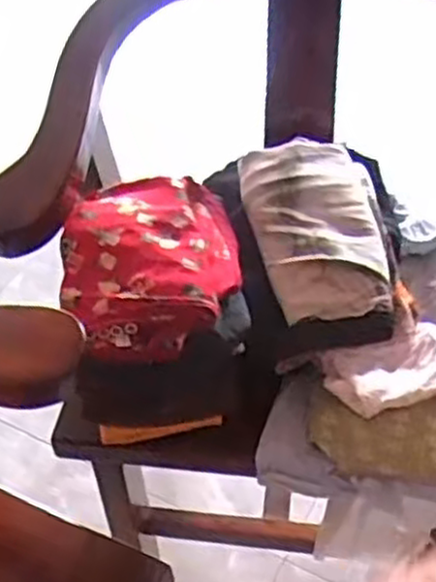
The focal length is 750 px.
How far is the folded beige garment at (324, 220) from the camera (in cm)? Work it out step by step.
Edges: (296, 139), (345, 318)
Real size ≈ 20.2 cm
Size in the image = √((345 − 296)² + (318 − 139)²) = 186 px
Depth = focal length × real size / size in the image = 750 × 20.2 / 186 = 81.5 cm
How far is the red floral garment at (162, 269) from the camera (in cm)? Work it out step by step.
Edges: (150, 177), (150, 362)
Real size ≈ 18.8 cm
Size in the image = 362 − 177 = 185 px
Depth = focal length × real size / size in the image = 750 × 18.8 / 185 = 76.2 cm
